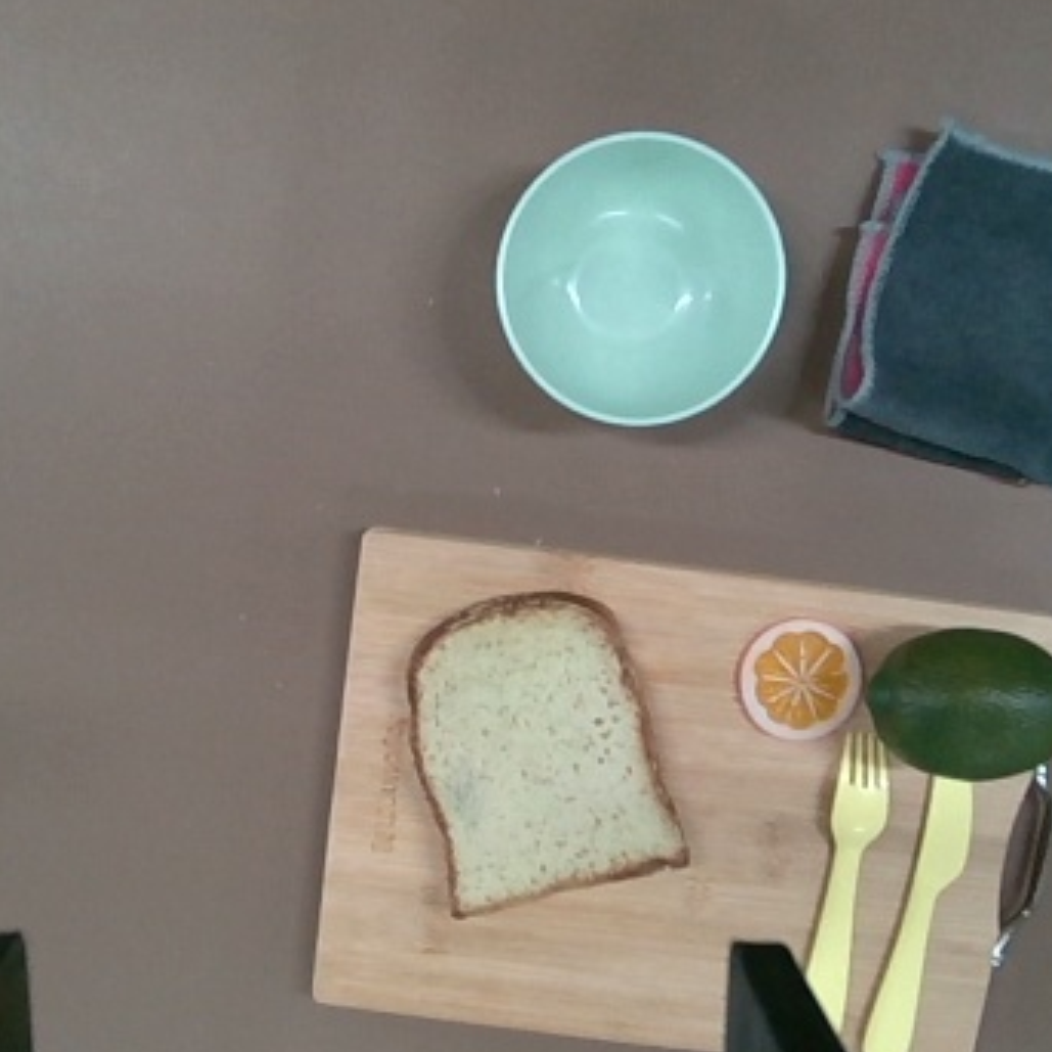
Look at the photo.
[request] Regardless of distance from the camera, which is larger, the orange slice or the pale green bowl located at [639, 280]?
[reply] The pale green bowl.
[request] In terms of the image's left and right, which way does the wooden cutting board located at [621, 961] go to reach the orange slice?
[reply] Right.
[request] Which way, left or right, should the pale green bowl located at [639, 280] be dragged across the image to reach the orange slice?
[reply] Right.
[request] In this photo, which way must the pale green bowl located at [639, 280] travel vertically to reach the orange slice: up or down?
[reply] Down.
